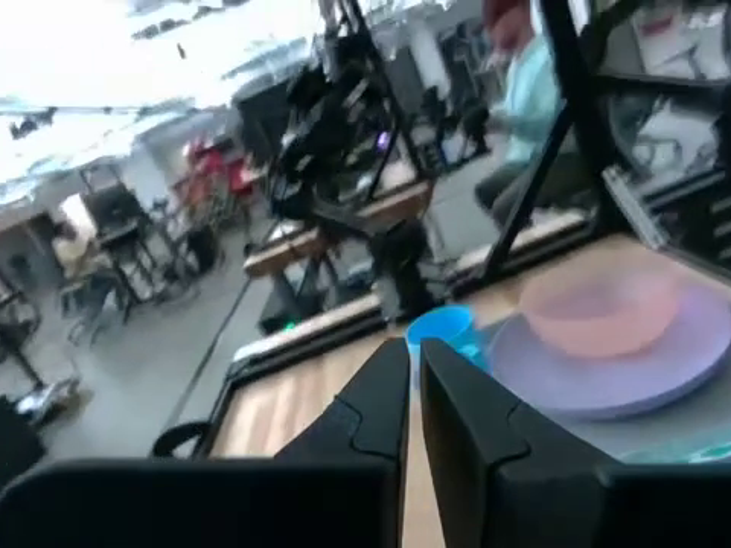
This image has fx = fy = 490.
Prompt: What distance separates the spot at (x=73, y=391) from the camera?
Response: 407.8 cm

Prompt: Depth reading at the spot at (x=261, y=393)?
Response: 83.9 cm

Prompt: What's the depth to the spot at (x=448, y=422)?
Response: 7.7 cm

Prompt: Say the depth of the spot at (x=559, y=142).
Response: 77.0 cm

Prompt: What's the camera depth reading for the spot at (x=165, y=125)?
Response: 470.5 cm

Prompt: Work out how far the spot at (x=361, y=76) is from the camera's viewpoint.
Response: 61.6 cm

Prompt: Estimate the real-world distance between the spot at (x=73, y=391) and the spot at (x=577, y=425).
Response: 452.8 cm

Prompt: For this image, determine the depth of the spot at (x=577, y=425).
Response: 47.5 cm

